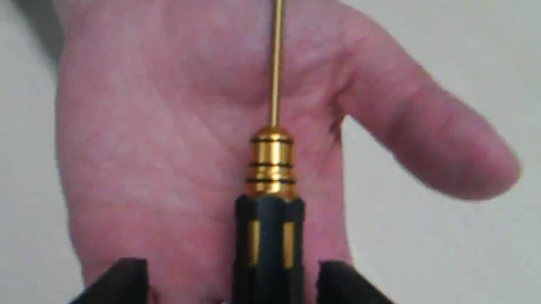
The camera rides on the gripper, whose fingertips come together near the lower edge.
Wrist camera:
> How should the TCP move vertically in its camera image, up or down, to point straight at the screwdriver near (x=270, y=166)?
up
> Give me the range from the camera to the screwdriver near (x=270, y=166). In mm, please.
116
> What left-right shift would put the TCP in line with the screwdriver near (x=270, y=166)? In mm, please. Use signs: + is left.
-9
